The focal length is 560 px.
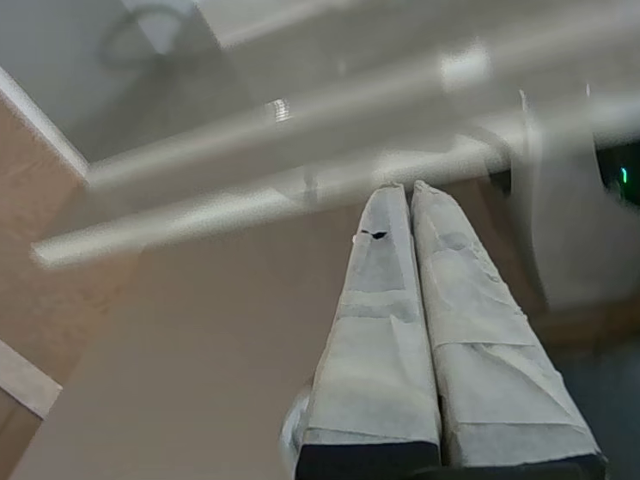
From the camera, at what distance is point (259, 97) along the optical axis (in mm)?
401

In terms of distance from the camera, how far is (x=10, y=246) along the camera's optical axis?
1.514m

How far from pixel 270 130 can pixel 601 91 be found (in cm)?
20.0

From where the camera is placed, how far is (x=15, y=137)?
122.9 cm

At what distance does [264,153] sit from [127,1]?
0.803 ft

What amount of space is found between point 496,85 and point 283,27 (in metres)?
0.230

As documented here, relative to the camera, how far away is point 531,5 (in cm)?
32.5

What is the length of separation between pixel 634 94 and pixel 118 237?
0.312m

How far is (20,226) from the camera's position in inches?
56.95

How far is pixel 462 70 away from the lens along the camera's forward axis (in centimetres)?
31.8

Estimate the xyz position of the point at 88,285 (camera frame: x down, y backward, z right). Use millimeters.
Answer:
(123, -1560, -622)

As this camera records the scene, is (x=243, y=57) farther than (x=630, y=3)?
Yes

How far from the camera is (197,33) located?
1.636ft

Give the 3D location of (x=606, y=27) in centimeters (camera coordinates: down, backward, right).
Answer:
(-11.4, -28.5, 15.3)

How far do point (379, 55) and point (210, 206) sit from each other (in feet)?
0.483

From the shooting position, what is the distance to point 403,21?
0.377 m

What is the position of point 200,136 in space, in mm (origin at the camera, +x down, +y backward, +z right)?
(-71, -389, -81)

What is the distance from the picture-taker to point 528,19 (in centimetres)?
31.8

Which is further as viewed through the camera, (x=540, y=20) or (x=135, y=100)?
(x=135, y=100)

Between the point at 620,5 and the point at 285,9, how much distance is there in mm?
267

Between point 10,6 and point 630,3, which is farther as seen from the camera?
point 10,6
